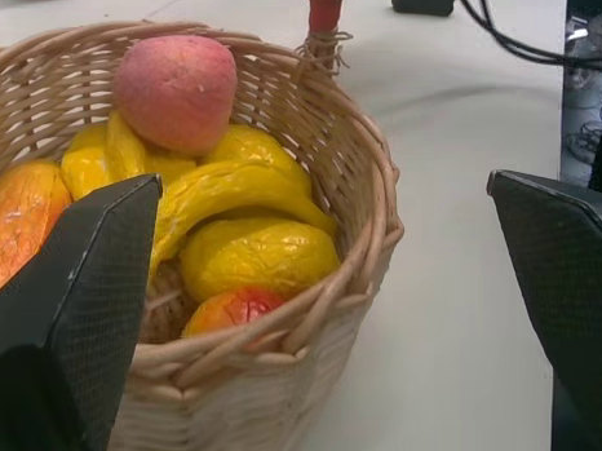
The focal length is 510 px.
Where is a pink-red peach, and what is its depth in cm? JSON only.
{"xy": [175, 83], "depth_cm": 24.2}
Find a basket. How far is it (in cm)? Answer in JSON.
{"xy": [233, 393], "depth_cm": 14.0}
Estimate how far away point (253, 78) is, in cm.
27.3
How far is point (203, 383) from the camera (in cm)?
13.5
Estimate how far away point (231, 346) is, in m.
0.134
